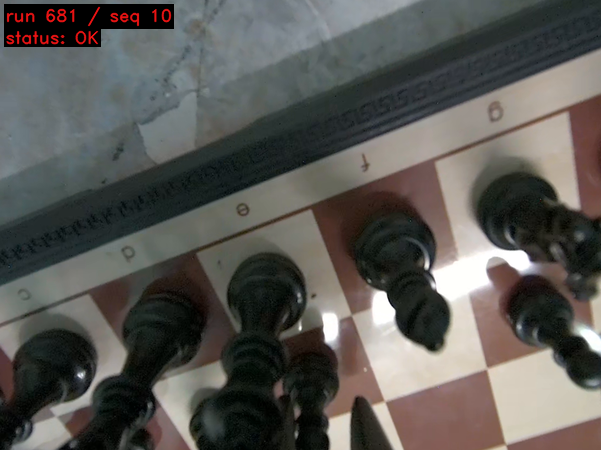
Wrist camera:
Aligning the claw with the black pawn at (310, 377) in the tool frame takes 0.2 centimetres left and 0.4 centimetres up.
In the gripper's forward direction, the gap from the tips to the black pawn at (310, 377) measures 0.8 centimetres.
